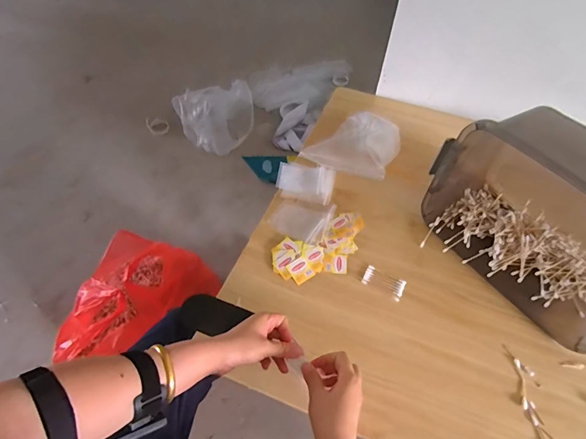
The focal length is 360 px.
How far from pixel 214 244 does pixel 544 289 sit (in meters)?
0.966

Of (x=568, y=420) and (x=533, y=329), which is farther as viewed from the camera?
(x=533, y=329)

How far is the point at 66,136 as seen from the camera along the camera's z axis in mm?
1538

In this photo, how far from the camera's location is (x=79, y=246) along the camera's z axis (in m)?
1.301

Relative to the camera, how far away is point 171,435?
54.1 centimetres

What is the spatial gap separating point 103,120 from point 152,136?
22.8 centimetres

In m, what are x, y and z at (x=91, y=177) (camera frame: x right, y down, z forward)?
(-0.794, -0.164, 1.448)

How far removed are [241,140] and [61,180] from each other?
718 mm

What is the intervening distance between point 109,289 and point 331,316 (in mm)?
583

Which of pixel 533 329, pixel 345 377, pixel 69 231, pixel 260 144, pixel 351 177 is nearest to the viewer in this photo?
pixel 345 377

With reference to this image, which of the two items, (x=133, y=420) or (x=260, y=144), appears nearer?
(x=133, y=420)

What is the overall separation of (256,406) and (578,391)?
0.761m

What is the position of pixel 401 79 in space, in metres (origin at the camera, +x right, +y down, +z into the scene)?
(0.278, -0.358, 0.908)

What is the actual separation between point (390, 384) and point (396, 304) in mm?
137

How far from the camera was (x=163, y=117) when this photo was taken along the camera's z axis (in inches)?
62.93

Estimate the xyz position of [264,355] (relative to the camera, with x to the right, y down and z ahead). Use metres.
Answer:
(-0.037, 0.182, 0.481)

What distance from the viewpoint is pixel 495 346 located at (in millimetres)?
582

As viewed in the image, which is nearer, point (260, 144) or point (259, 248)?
point (259, 248)

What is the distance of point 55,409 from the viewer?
12.86 inches

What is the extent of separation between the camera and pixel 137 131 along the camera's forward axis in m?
1.572

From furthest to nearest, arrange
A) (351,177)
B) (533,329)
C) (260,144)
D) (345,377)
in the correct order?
(260,144) > (351,177) > (533,329) > (345,377)

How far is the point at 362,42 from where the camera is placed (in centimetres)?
251.0

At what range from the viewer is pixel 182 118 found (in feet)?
4.988
